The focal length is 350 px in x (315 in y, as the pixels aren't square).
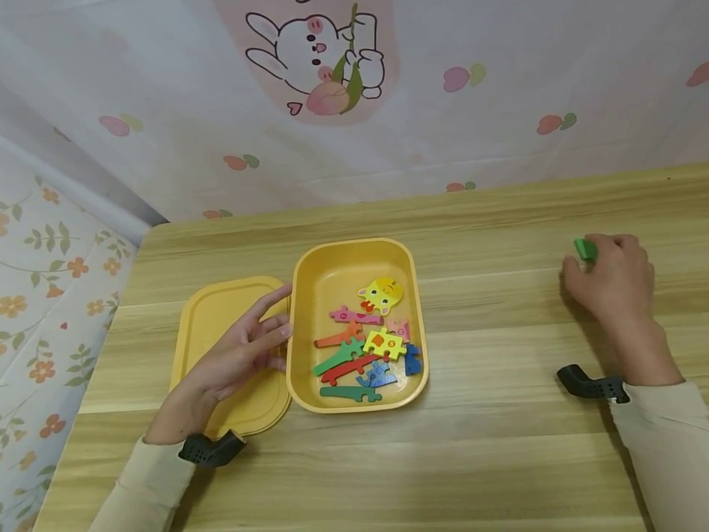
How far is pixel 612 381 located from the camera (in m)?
0.35

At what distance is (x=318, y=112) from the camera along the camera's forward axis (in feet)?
1.47

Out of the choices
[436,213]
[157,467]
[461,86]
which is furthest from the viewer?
[436,213]

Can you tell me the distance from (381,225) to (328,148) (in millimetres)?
153

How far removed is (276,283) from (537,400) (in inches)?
15.37

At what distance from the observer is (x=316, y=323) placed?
49.3cm

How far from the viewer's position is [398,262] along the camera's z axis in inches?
19.76

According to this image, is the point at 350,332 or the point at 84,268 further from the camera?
the point at 84,268

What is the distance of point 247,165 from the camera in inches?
20.43

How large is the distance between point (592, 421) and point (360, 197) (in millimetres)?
472

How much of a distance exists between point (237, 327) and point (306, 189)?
10.79 inches

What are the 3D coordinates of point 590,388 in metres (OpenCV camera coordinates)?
(0.252, 0.145, 0.354)

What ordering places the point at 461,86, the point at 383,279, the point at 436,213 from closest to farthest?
the point at 461,86
the point at 383,279
the point at 436,213

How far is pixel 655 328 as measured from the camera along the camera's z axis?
0.34m

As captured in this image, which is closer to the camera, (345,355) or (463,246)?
(345,355)

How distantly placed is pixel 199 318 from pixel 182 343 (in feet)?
0.14

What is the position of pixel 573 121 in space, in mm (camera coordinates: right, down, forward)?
(298, -218, 456)

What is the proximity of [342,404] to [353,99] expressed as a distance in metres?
0.41

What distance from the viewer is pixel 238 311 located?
521 millimetres

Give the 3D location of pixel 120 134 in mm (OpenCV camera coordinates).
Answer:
(-301, -188, 469)

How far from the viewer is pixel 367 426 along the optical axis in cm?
41.6

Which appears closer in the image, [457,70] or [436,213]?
[457,70]

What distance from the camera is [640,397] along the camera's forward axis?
32.1 cm
